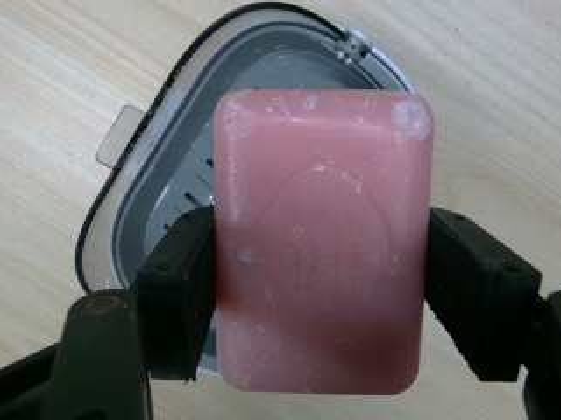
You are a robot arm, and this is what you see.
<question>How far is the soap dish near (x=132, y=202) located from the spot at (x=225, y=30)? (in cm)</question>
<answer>8.2</answer>
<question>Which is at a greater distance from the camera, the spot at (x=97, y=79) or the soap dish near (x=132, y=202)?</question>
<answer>spot at (x=97, y=79)</answer>
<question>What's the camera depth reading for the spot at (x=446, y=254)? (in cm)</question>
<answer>8.4</answer>
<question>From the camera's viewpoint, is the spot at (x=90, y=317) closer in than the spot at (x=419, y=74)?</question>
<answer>Yes.</answer>
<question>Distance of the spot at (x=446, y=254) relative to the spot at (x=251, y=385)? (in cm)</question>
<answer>5.6</answer>
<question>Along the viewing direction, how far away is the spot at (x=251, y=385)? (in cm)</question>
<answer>9.3</answer>
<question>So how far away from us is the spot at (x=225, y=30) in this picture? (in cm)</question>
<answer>16.2</answer>
